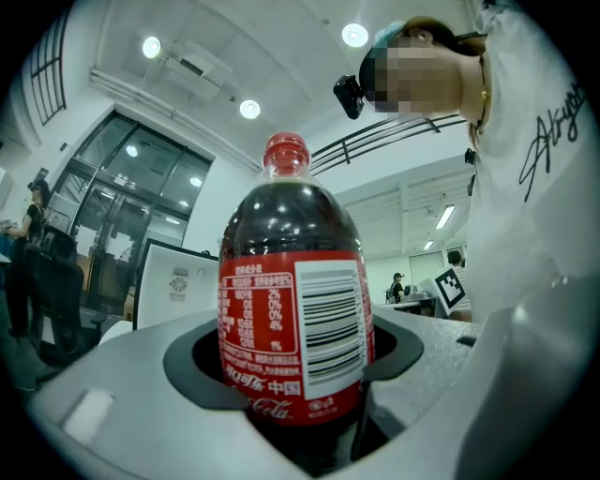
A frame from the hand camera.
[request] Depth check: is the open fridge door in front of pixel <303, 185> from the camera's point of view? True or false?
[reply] The camera can't see the open fridge door from here.
[request] i need the depth for the cola bottle
[reply] Around 0.05 m.
[request] What's the camera depth reading for pixel <171, 188>?
[reply] Roughly 2.78 m from the viewpoint.
